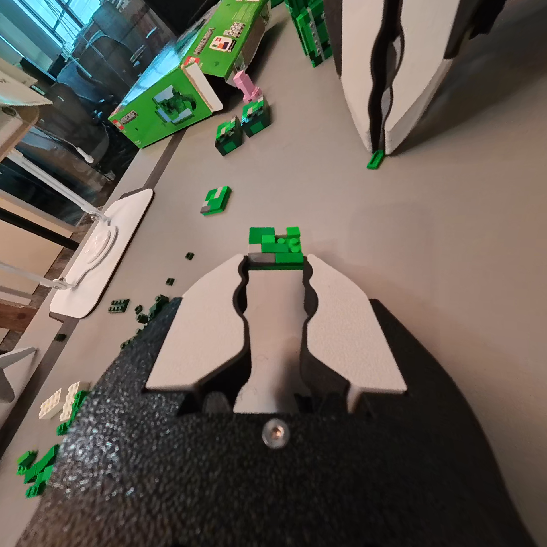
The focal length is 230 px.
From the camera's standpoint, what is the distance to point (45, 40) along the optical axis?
13.275ft

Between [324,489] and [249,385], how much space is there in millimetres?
116

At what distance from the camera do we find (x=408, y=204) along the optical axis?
5.88 inches

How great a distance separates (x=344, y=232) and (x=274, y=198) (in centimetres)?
8.6

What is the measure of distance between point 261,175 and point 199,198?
9.5 centimetres

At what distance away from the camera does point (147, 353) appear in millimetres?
71

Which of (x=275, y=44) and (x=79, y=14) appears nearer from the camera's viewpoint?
(x=275, y=44)

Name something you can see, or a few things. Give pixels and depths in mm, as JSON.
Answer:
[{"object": "tall green build", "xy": [310, 29], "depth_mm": 262}, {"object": "green set box", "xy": [180, 89], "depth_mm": 371}]

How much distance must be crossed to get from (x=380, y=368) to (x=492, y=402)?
69mm

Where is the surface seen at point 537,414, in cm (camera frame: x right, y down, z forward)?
(10.0, 5.3, 8.7)

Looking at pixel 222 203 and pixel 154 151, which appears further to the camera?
pixel 154 151

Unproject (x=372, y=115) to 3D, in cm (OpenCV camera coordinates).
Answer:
(6.9, -11.0, 16.1)

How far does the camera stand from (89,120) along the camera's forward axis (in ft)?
8.188

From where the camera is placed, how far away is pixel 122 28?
8.964 feet

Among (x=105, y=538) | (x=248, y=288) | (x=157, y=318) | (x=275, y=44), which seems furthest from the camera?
(x=275, y=44)

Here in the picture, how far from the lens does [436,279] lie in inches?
4.85

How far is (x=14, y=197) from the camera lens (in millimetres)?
2560

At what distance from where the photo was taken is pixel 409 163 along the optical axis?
0.534 feet
